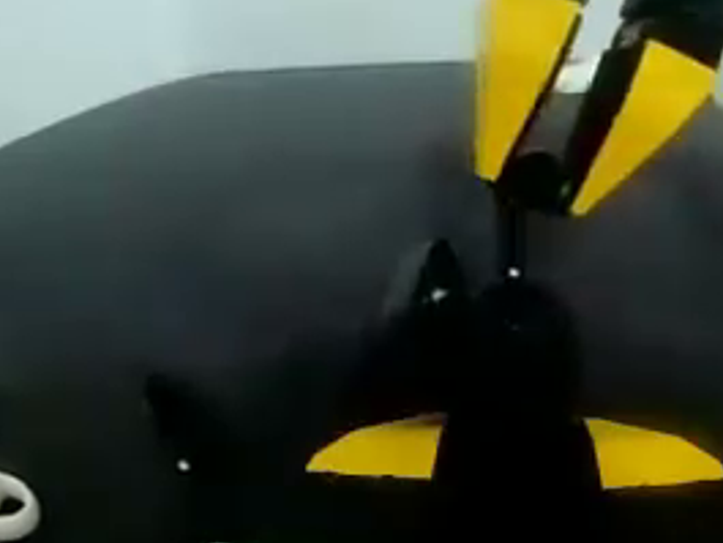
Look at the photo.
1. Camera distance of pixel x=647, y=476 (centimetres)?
7.8 centimetres.
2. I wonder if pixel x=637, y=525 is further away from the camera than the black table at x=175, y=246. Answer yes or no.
No.
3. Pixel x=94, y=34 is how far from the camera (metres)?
It's 0.652 metres away.
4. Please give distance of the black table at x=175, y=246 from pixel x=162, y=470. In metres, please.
That's roughly 0.145 metres.
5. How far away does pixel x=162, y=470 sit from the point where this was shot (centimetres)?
14.5 centimetres from the camera.
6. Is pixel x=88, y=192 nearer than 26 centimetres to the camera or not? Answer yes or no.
No.
